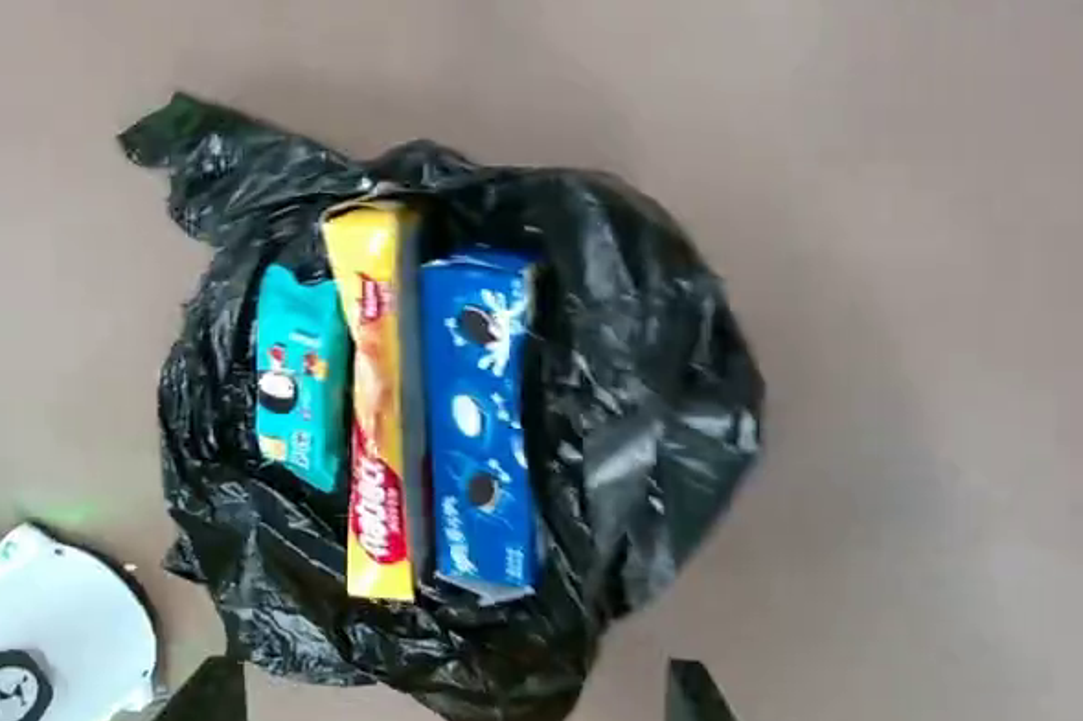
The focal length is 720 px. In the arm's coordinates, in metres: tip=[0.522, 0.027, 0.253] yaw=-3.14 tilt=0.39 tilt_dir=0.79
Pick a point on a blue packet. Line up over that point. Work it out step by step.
Blue packet: at (480, 420)
Where the gripper would land: (585, 429)
Offset right in the image ≈ -0.060 m
Offset up in the image ≈ -0.021 m
Image right, in the arm's axes = (cos(yaw), sin(yaw)) = (cos(-3.14), sin(-3.14)) = (-1.000, -0.002)
Image up, in the arm's axes = (-sin(yaw), cos(yaw)) = (0.002, -1.000)
Move = offset right × image right + offset up × image up = -0.060 × (-1.000, -0.002) + (-0.021) × (0.002, -1.000) = (0.060, 0.021) m
Target = tip + move = (0.522, 0.027) + (0.060, 0.021) = (0.582, 0.048) m
Distance to move = √(0.060² + 0.021²) = 0.064 m
Lined up already (within 0.02 m)? 0.064 ≥ 0.02, so no
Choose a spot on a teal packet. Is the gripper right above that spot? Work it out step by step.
Teal packet: at (296, 377)
Where the gripper would land: (585, 429)
Offset right in the image ≈ -0.185 m
Offset up in the image ≈ -0.022 m (as if seen from straight overhead; perspective puts the point's pixel above the landing spot)
Image right, in the arm's axes = (cos(yaw), sin(yaw)) = (cos(-3.14), sin(-3.14)) = (-1.000, -0.002)
Image up, in the arm's axes = (-sin(yaw), cos(yaw)) = (0.002, -1.000)
Move = offset right × image right + offset up × image up = -0.185 × (-1.000, -0.002) + (-0.022) × (0.002, -1.000) = (0.185, 0.022) m
Target = tip + move = (0.522, 0.027) + (0.185, 0.022) = (0.707, 0.049) m
Distance to move = √(0.185² + 0.022²) = 0.186 m
Lined up (within 0.02 m)? 0.186 ≥ 0.02, so no
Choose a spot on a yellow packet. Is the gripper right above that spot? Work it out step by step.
Yellow packet: at (377, 401)
Where the gripper would land: (585, 429)
Offset right in the image ≈ -0.099 m
Offset up in the image ≈ -0.004 m
Image right, in the arm's axes = (cos(yaw), sin(yaw)) = (cos(-3.14), sin(-3.14)) = (-1.000, -0.002)
Image up, in the arm's axes = (-sin(yaw), cos(yaw)) = (0.002, -1.000)
Move = offset right × image right + offset up × image up = -0.099 × (-1.000, -0.002) + (-0.004) × (0.002, -1.000) = (0.099, 0.004) m
Target = tip + move = (0.522, 0.027) + (0.099, 0.004) = (0.621, 0.031) m
Distance to move = √(0.099² + 0.004²) = 0.099 m
Lined up (within 0.02 m)? 0.099 ≥ 0.02, so no
